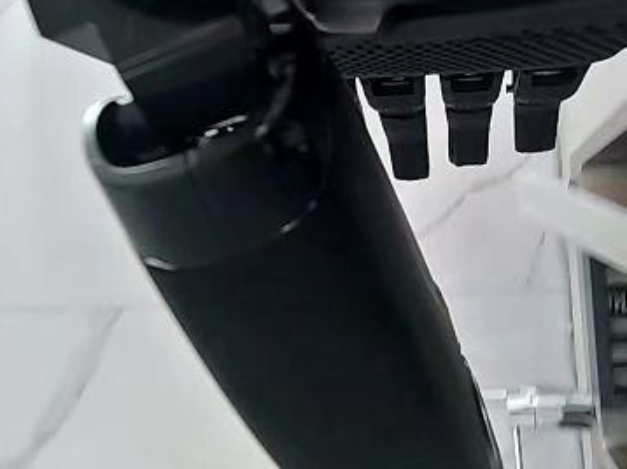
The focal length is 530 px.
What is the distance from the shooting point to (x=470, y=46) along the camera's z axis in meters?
0.071

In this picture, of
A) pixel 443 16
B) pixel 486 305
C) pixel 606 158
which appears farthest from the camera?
pixel 486 305

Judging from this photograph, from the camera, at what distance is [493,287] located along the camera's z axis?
0.686 meters

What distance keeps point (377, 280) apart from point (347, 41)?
29 mm

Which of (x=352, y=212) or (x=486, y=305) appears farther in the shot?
(x=486, y=305)

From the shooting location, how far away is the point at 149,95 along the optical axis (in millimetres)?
57

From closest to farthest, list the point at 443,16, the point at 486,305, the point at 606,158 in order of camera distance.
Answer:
the point at 443,16, the point at 606,158, the point at 486,305

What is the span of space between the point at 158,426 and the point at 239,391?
0.753m

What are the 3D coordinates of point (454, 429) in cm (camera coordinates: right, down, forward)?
(2.0, 2.7, 7.2)

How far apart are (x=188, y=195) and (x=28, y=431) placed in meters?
0.880

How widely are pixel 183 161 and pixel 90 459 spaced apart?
83.8cm

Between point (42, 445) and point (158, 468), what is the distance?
168mm

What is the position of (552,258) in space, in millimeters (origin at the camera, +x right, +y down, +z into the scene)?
(314, 32, 658)

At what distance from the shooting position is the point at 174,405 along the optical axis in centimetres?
75.3

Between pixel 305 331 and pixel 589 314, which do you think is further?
pixel 589 314

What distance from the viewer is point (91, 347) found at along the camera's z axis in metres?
0.785

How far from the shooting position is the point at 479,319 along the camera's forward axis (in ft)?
2.271

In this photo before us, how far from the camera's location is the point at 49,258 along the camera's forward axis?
0.805m

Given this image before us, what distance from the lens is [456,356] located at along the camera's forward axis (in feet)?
0.243

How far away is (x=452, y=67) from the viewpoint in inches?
3.18

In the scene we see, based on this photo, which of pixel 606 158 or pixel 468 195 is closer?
pixel 606 158

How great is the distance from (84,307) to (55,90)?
1.014 feet

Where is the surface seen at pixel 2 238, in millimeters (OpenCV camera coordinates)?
(-429, 3, 827)
